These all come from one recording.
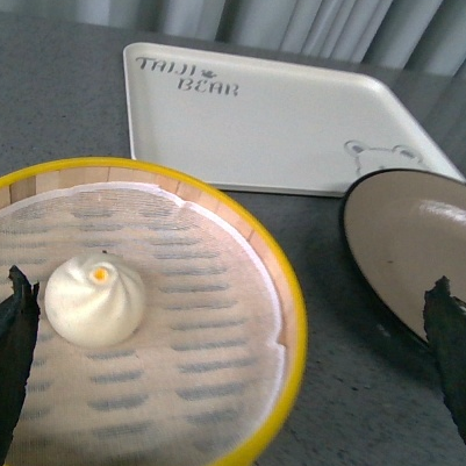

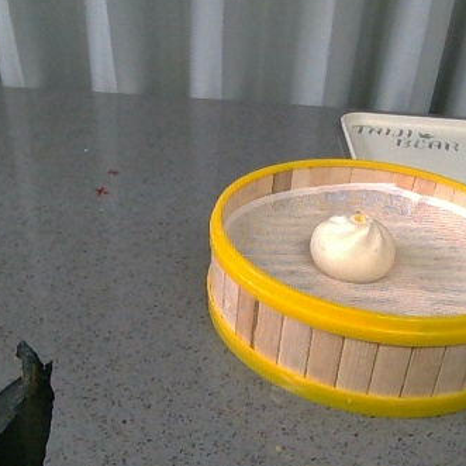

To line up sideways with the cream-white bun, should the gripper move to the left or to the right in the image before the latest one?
left
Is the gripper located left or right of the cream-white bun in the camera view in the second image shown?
left
